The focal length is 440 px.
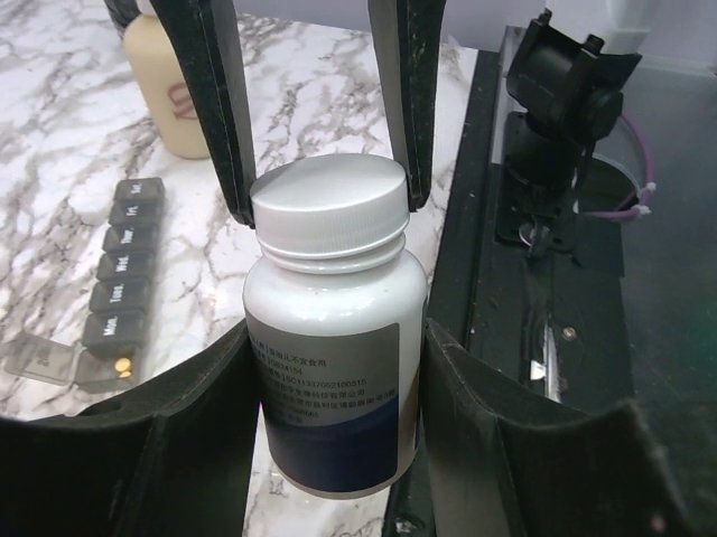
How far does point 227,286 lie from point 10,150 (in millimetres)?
306

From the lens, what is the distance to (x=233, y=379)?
109 millimetres

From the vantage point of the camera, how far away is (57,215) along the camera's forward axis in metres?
0.40

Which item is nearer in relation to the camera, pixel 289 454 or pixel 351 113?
pixel 289 454

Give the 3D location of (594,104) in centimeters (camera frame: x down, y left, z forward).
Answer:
(-12.8, -17.6, 32.9)

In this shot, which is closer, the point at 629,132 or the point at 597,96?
the point at 597,96

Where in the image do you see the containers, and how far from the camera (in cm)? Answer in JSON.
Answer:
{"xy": [118, 262], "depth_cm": 34.5}

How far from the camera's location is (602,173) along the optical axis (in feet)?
1.51

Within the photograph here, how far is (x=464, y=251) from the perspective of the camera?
39.6 centimetres

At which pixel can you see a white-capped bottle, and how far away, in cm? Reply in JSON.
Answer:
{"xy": [336, 324], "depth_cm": 10.0}

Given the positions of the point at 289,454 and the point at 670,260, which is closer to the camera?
the point at 289,454

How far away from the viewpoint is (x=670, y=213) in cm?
42.5

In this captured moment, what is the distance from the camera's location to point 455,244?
0.40 metres

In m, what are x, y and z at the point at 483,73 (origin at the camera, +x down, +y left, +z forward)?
(-0.262, -0.159, 0.569)

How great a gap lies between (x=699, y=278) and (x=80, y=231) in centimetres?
55.2

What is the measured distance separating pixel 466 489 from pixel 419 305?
4.6 cm

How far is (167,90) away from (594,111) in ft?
1.16

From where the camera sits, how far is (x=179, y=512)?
7.9 centimetres

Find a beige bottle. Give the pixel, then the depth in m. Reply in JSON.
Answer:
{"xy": [168, 94], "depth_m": 0.389}

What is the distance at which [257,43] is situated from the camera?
1.956ft
